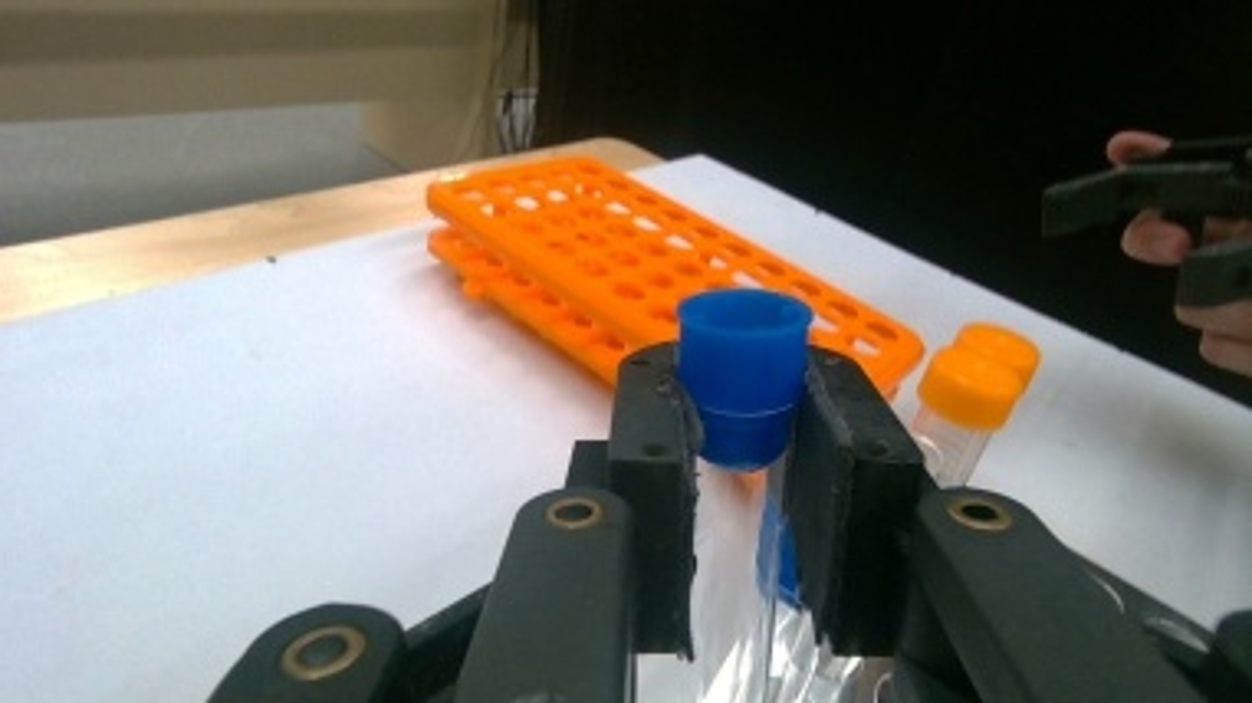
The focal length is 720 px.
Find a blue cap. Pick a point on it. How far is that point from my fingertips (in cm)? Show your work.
Where the fingertips would meet: pixel (721, 441), depth ≈ 11.4 cm
Blue cap: pixel (734, 402), depth ≈ 9.7 cm
Ahead = object depth - fingertip depth = 9.7 - 11.4 = -1.7 cm
Right of the fingertips ≈ 0.0 cm
Down from the fingertips ≈ -0.6 cm
Total distance = √(ahead² + right² + down²) = √((-1.7)² + 0.0² + (-0.6)²) = 1.8 cm
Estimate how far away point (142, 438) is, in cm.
26.2
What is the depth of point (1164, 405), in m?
0.445
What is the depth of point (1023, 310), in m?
0.515
